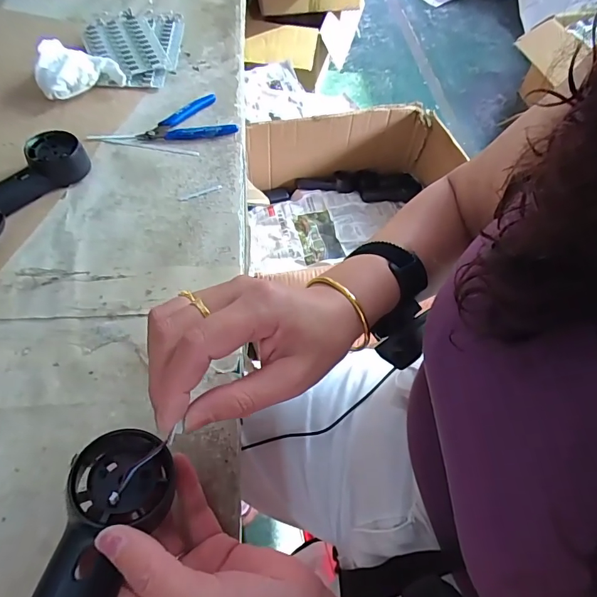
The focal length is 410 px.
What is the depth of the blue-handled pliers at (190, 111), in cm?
53.2
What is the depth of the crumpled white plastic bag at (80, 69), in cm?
55.0
